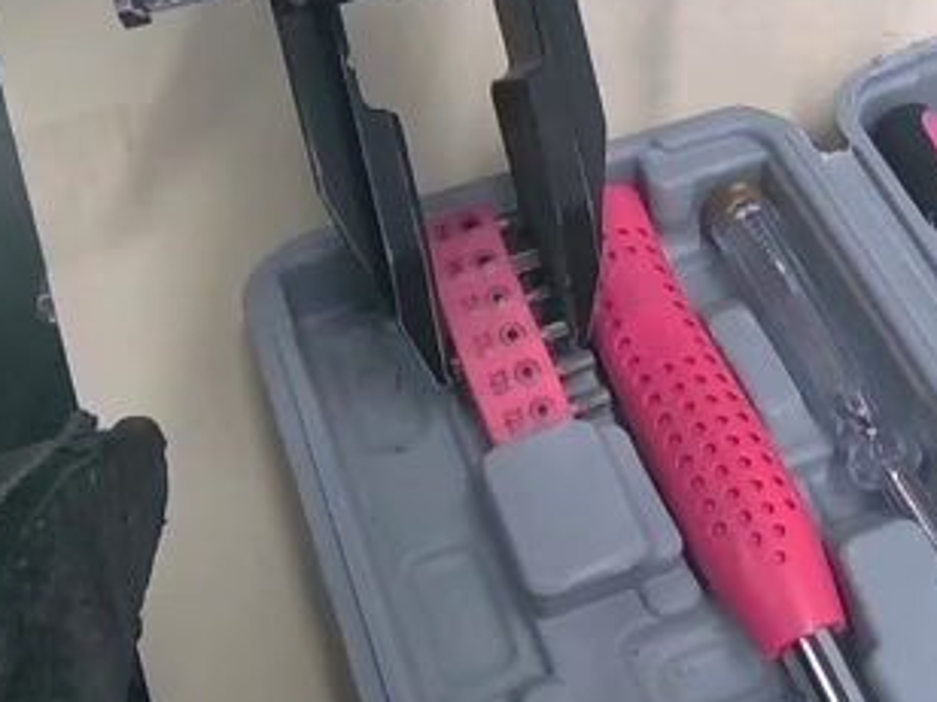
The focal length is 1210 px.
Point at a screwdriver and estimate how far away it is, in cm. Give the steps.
Location: (725, 484)
Edge pixels: (728, 605), (824, 553)
Span in the image = √((824 − 728)² + (605 − 553)²) = 109 px
True span ≈ 1.8 cm
Depth = focal length × true span ÷ span in the image = 1210 × 1.8 ÷ 109 = 20.0 cm
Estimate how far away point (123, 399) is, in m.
0.233
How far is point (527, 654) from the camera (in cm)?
19.4
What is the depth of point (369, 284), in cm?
23.5
